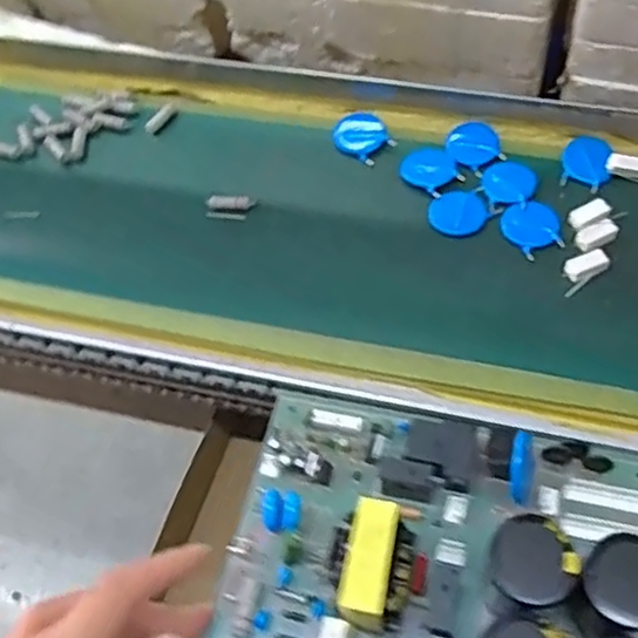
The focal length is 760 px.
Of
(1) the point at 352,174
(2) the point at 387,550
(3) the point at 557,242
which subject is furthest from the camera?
(1) the point at 352,174

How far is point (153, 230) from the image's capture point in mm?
473

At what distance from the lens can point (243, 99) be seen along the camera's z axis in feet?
1.728

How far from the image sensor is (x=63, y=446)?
518 millimetres

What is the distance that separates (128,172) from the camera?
0.498m

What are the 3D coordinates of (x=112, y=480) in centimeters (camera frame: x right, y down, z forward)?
(-12.9, 9.9, 50.9)

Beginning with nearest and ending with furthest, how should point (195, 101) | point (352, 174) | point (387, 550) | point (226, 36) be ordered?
point (387, 550) < point (352, 174) < point (195, 101) < point (226, 36)

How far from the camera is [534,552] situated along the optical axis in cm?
30.9

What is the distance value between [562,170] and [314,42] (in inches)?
10.19

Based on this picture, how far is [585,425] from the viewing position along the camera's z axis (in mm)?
375

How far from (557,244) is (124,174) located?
277 mm

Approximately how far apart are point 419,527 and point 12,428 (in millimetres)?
298

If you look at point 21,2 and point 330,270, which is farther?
point 21,2

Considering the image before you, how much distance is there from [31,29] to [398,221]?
14.53 inches

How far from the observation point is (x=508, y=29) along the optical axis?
0.528 metres

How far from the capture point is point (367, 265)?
0.451 metres

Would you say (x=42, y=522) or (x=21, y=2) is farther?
(x=21, y=2)

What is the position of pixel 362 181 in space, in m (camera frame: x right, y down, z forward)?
(0.028, -0.087, 0.470)

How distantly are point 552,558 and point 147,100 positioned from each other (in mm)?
391

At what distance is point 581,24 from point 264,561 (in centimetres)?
40.3

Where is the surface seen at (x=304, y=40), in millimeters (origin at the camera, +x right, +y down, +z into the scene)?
(-12, -231, 609)

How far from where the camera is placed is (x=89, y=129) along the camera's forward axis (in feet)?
1.691
